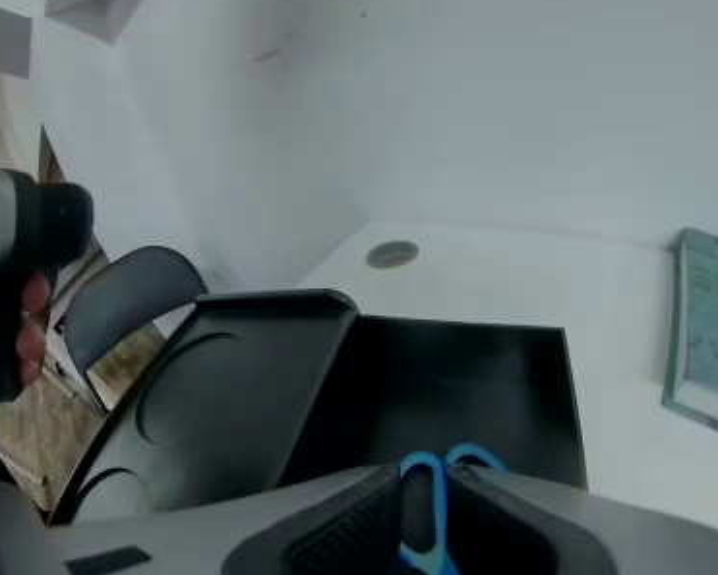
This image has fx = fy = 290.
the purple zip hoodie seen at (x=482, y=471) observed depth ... purple zip hoodie not visible
box position in the image ... (x=465, y=384)
sensor-to-spot at (x=376, y=198) distance ... 45cm
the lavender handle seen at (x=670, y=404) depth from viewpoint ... not found
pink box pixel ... pink box not visible
